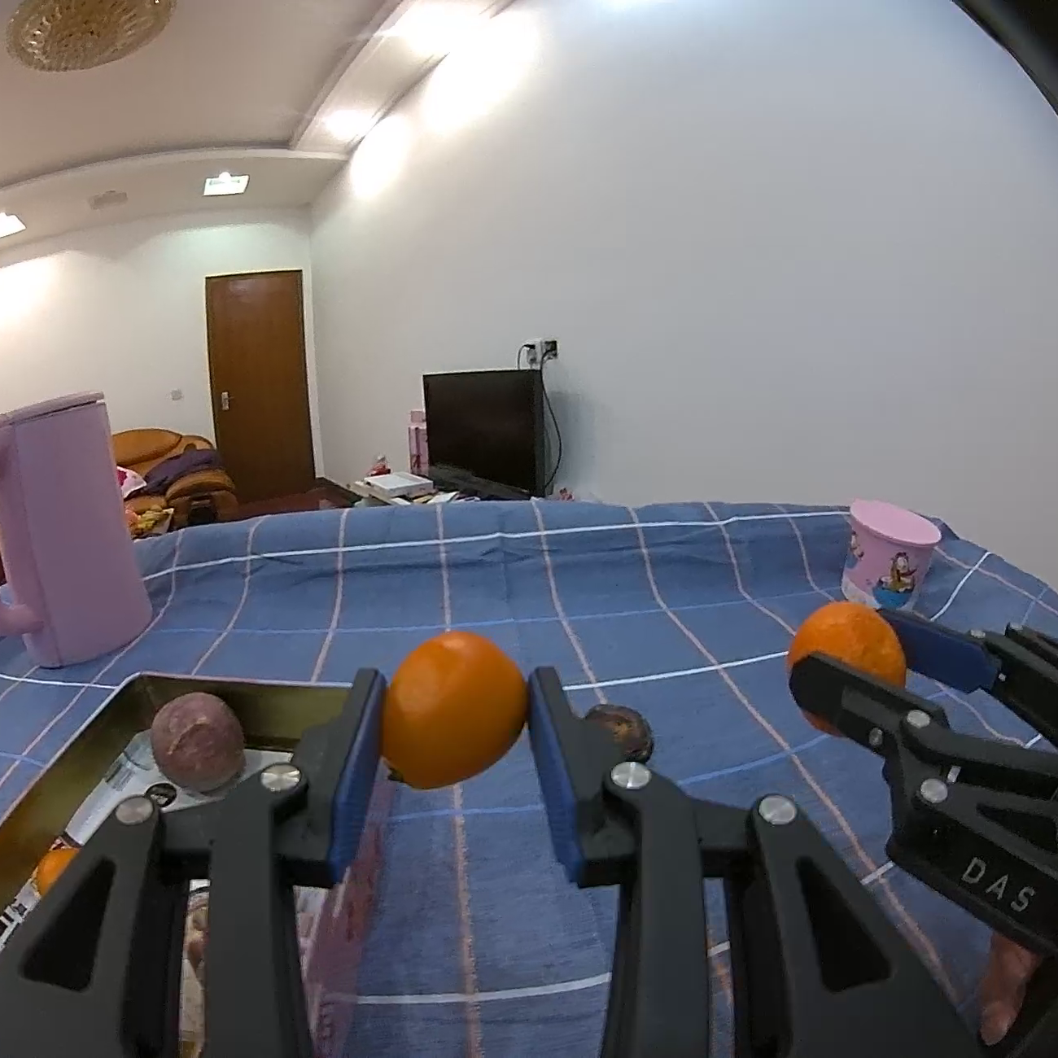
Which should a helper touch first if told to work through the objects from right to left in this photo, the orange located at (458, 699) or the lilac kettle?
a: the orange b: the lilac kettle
a
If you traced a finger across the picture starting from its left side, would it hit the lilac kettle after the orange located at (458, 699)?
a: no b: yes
a
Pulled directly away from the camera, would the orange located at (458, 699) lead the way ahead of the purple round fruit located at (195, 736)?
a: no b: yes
a
